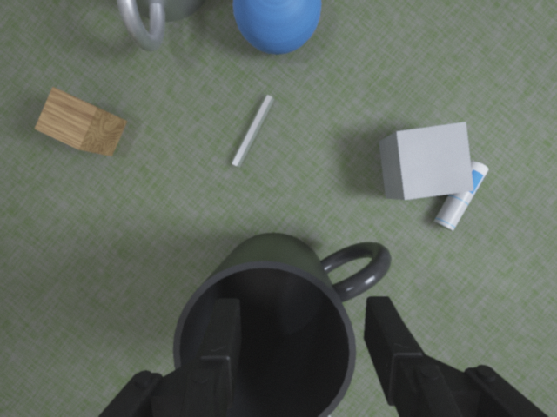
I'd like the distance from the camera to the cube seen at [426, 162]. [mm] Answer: Depth: 221 mm.
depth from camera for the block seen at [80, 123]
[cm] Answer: Its depth is about 22.5 cm.
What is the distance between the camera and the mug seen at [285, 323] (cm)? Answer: 26.7 cm from the camera.
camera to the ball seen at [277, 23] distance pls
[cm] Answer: Close to 21.3 cm.
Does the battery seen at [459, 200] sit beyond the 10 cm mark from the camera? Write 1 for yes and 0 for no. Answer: 1
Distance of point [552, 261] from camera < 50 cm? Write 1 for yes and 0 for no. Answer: 1
